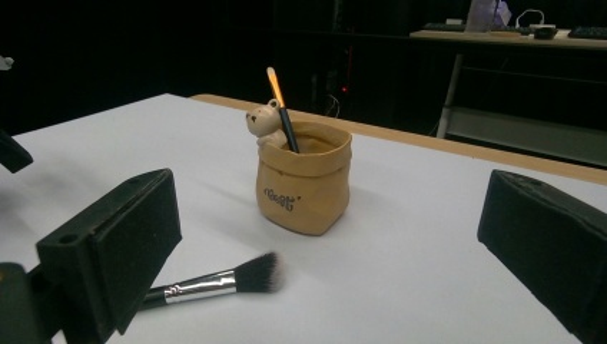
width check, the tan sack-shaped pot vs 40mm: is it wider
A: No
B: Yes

B: Yes

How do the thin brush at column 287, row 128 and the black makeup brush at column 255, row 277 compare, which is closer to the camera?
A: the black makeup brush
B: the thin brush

A: the black makeup brush

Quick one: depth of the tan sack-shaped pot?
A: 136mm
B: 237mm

B: 237mm

